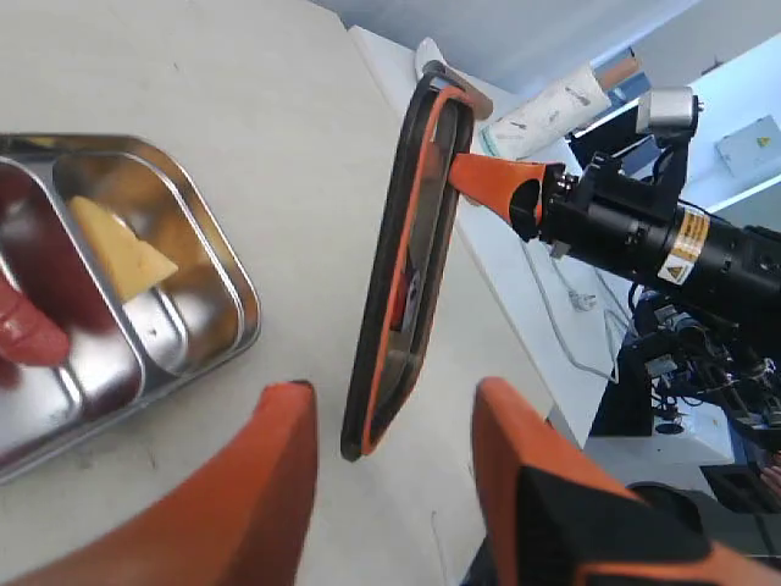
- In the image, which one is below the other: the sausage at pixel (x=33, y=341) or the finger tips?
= the finger tips
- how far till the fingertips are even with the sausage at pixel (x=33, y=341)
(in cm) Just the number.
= 16.7
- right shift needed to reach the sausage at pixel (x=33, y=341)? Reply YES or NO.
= NO
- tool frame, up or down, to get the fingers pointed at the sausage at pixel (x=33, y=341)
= down
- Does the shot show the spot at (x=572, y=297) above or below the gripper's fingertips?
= above
